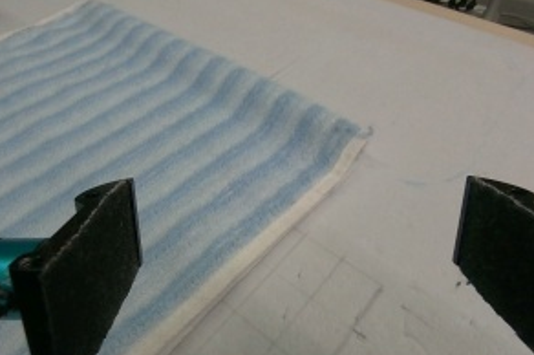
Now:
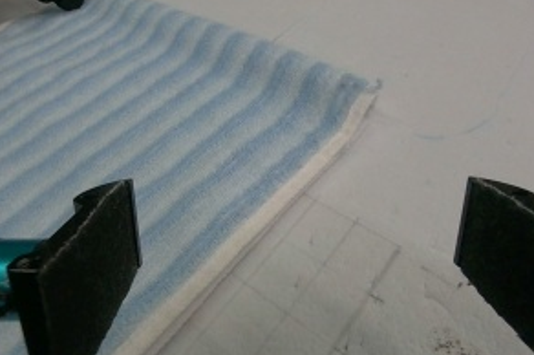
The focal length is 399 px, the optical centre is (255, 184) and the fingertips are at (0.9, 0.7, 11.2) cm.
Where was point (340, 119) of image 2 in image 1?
[332, 160]
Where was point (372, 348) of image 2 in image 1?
out of view
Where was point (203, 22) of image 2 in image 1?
[206, 54]
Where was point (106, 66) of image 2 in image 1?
[108, 87]
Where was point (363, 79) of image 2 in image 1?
[355, 125]
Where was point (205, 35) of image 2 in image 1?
[208, 67]
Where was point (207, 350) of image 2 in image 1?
out of view
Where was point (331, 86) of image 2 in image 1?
[326, 128]
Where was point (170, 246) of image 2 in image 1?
[165, 270]
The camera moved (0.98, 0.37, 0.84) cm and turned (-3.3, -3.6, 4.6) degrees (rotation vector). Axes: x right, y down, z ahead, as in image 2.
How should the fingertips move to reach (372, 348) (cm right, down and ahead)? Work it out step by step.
Match in image 1: out of view, so can't triangulate
Depth ≈ 13.2 cm
Right of the camera = (x - centre x) * depth / focal length = (372 - 255) * 13.2 / 399 = 3.9 cm
Down from the camera = (y - centre y) * depth / focal length = (348 - 184) * 13.2 / 399 = 5.4 cm
From the fingertips = (right, down, depth) - fingertips = (3.9, 5.4, 13.2) - (0.9, 0.7, 11.2) = (3.0, 4.7, 2.0) cm
Between the fingers? no
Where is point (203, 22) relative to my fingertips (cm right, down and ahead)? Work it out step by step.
Match in image 1: (206, 54)
Lens distortion: small
Corrected for the turn = (206, 54) rotated by (3.3, 3.6, -4.6) degrees = (219, 32)
Parallax in x = 219 - 203 = 16 px
Pixels from centre = 219 - 255 = -36 px
Depth = (focal length * move right - pixels from centre * move ahead) / parallax = (399 * 0.98 - (-36) * 0.84) / 16 = (391.02 - (-30.24)) / 16 = 421.26 / 16 = 26.3 cm
Right of the camera = (x - centre x) * depth / focal length = (203 - 255) * 26.3 / 399 = -3.4 cm
Down from the camera = (y - centre y) * depth / focal length = (22 - 184) * 26.3 / 399 = -10.7 cm
From the fingertips = (right, down, depth) - fingertips = (-3.4, -10.7, 26.3) - (0.9, 0.7, 11.2) = (-4.3, -11.4, 15.1) cm
Between the fingers? no
